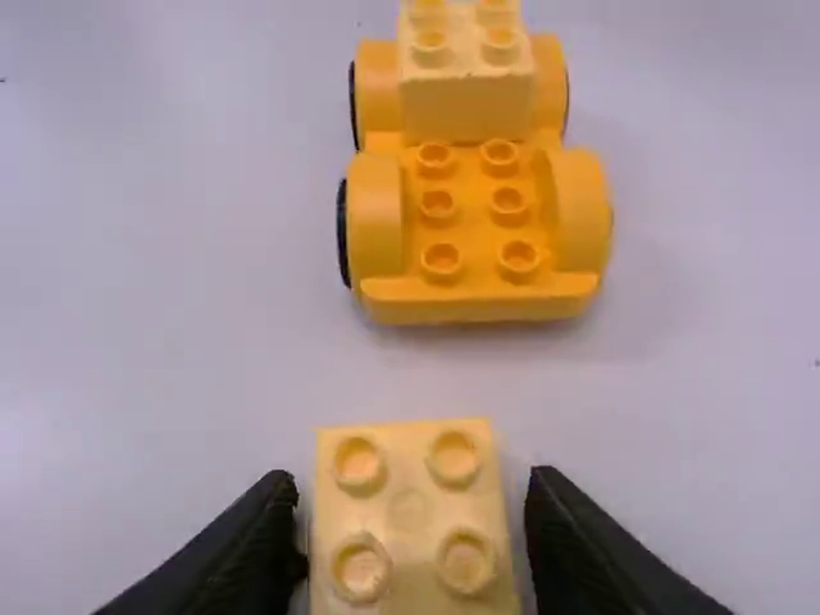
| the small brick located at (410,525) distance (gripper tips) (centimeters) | 1.3 |
